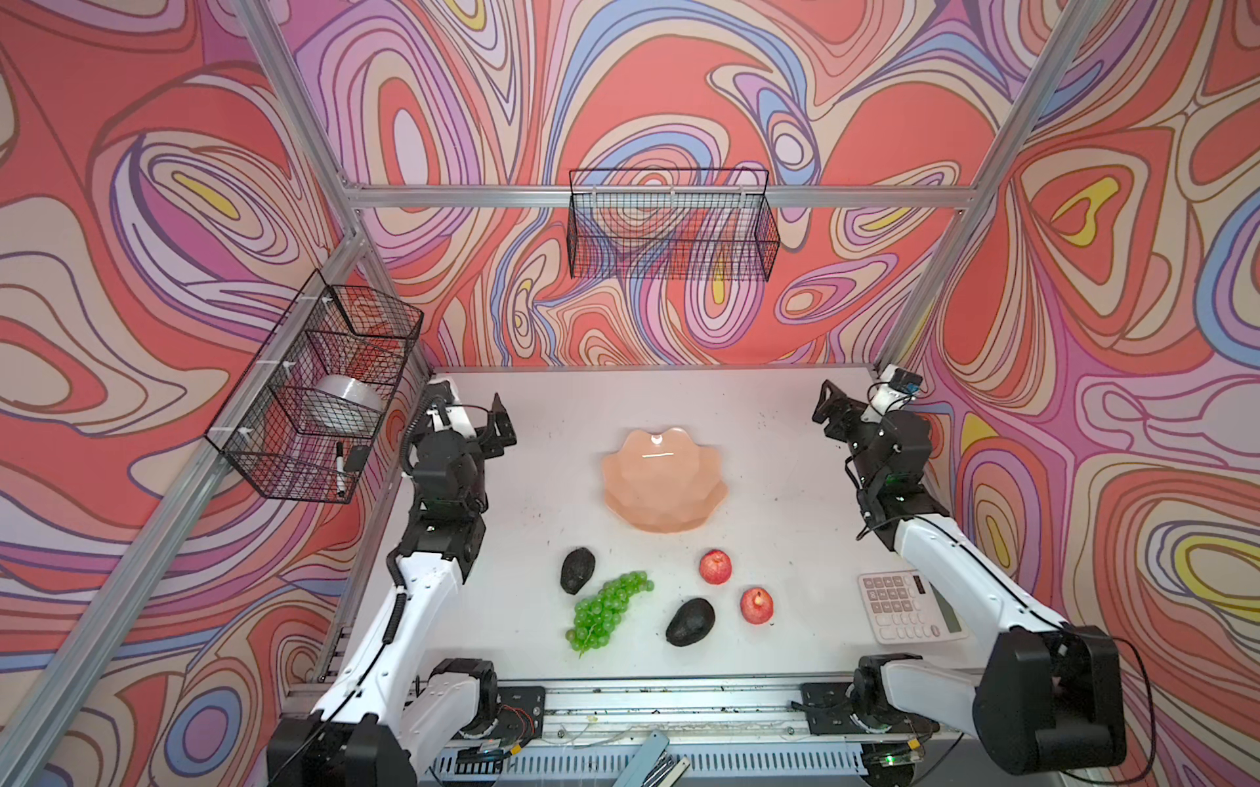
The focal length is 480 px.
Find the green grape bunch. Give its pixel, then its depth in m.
(596, 616), 0.798 m
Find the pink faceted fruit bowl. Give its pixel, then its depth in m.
(667, 481), 1.005 m
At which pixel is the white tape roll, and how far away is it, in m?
(338, 404), 0.709 m
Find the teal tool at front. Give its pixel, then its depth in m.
(651, 765), 0.677 m
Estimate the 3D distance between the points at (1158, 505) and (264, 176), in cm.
133.8
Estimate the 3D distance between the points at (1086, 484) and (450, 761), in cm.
102.2
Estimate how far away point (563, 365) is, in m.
1.275
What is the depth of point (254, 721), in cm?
69.5
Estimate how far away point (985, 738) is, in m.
0.448
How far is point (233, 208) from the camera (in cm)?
67.8
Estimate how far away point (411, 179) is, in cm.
91.7
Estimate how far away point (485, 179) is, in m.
0.916
